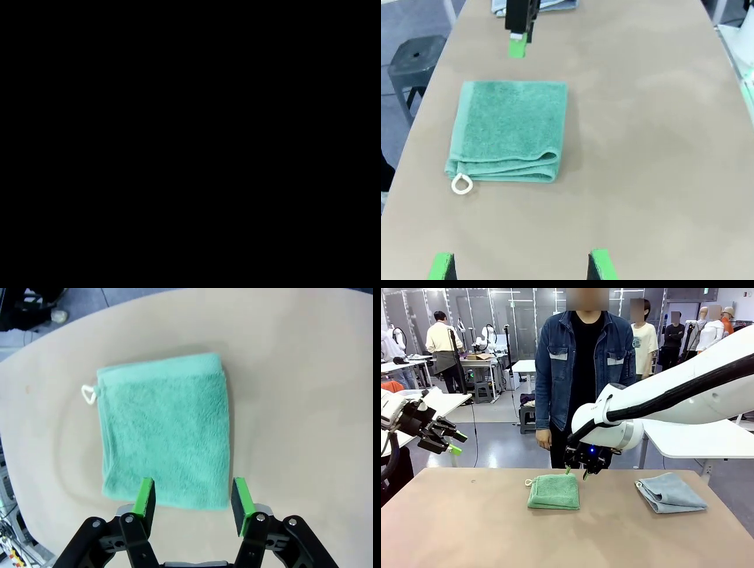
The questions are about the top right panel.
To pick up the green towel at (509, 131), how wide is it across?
The real-world width of the green towel at (509, 131) is close to 17.1cm.
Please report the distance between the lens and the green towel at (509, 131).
The distance between the lens and the green towel at (509, 131) is 49.4cm.
